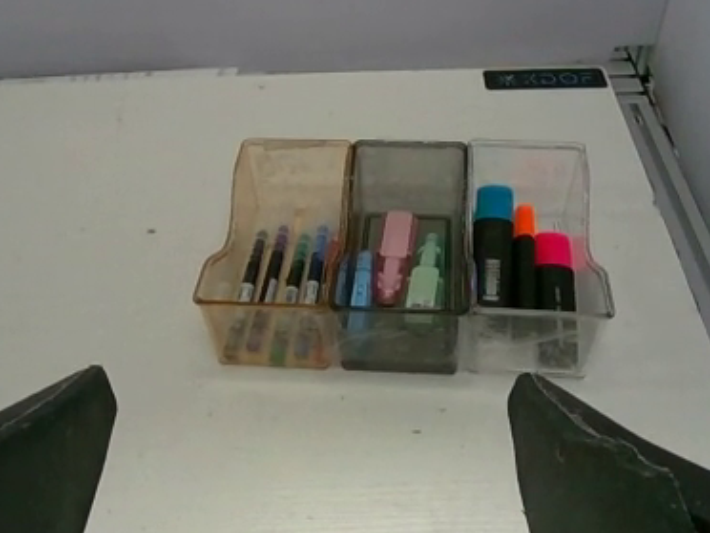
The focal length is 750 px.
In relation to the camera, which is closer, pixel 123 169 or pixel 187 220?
pixel 187 220

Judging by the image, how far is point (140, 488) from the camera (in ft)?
1.394

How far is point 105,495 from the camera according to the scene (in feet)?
1.383

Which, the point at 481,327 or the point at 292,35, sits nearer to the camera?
the point at 481,327

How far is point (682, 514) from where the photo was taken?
0.261 ft

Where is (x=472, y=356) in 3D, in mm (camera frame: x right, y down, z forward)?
(72, 55, 457)

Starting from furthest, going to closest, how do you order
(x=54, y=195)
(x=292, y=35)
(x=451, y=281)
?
(x=292, y=35) → (x=54, y=195) → (x=451, y=281)

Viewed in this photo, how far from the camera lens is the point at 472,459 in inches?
16.94

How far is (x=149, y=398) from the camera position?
1.539 ft

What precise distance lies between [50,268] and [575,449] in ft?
1.690

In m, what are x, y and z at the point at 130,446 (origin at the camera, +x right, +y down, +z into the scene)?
(-0.136, 0.109, 0.445)

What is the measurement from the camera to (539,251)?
510 millimetres

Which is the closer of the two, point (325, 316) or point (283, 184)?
point (325, 316)

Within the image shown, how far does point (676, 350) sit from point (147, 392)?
34.0 centimetres

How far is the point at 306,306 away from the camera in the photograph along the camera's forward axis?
43.4cm

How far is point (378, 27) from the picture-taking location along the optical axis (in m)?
0.732

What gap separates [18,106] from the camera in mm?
709

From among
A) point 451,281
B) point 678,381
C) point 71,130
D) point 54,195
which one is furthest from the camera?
point 71,130

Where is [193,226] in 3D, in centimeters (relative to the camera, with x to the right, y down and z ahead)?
(-12.5, -3.1, 58.0)

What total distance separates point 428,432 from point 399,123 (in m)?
0.314

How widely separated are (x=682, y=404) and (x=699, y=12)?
0.357 meters

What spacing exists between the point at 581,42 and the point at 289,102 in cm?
29.2

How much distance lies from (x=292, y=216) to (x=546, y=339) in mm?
222
